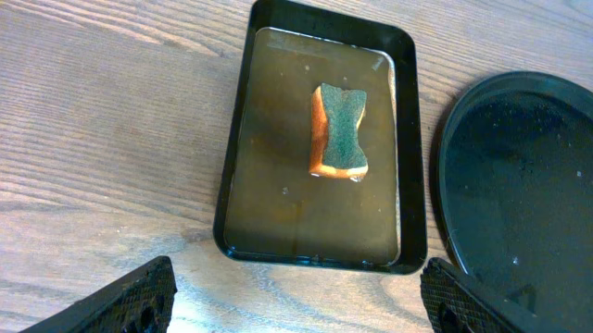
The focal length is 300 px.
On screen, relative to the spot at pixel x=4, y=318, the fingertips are higher.
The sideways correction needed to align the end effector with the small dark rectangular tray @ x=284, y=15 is 1.6 centimeters left.
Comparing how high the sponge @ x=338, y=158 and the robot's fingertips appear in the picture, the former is higher.
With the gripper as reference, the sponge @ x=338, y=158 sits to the right.
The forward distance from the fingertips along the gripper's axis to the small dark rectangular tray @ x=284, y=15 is 30.0 centimeters.
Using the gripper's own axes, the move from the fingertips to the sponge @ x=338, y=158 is 3.7 centimeters right, 4.5 centimeters down and 18.6 centimeters forward.
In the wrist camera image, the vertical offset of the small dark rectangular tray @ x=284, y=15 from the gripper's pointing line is 7.8 centimeters up.
